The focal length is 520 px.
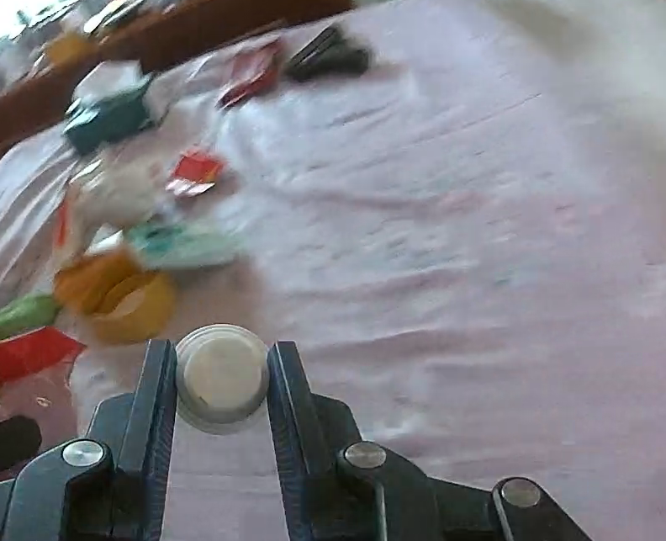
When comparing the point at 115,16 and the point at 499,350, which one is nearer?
the point at 499,350

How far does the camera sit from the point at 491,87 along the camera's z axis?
0.460 m

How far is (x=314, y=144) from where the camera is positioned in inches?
19.21

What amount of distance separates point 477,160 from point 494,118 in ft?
0.205

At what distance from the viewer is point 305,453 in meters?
0.086

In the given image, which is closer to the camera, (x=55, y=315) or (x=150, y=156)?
(x=55, y=315)

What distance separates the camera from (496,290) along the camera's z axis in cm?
30.0

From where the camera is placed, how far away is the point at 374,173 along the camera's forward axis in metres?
0.425

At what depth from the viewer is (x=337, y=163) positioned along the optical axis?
17.91 inches

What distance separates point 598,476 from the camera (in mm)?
200

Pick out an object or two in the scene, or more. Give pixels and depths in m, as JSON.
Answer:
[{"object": "white spray bottle", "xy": [222, 376], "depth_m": 0.110}]

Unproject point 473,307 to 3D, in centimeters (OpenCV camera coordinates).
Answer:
(8.3, 2.2, 29.7)

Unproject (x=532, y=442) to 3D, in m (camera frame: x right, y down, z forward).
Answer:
(0.099, 0.082, 0.226)

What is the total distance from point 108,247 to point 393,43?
0.427 m

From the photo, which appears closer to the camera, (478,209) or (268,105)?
(478,209)

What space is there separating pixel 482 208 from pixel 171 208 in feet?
0.977

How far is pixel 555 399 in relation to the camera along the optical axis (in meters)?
0.238

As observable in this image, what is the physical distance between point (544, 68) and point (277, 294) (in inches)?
13.46
